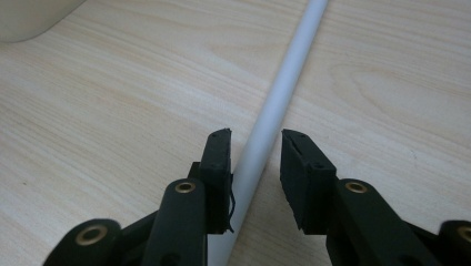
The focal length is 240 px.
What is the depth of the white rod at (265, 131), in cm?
10.4
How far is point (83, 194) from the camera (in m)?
0.117
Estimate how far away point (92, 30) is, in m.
0.170
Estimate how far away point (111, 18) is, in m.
0.175
